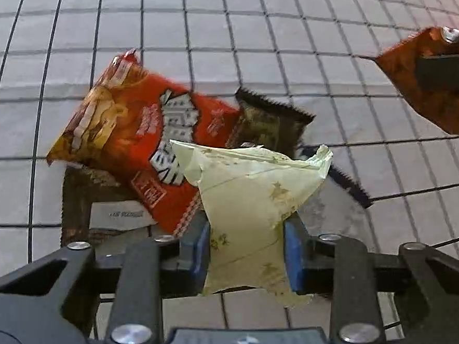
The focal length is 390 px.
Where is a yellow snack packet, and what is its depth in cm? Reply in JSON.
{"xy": [251, 190], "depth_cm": 13.9}
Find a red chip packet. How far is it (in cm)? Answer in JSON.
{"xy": [121, 129], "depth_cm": 22.3}
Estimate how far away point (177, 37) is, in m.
0.32
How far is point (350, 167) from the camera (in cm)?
28.9
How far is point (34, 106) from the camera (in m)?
0.25
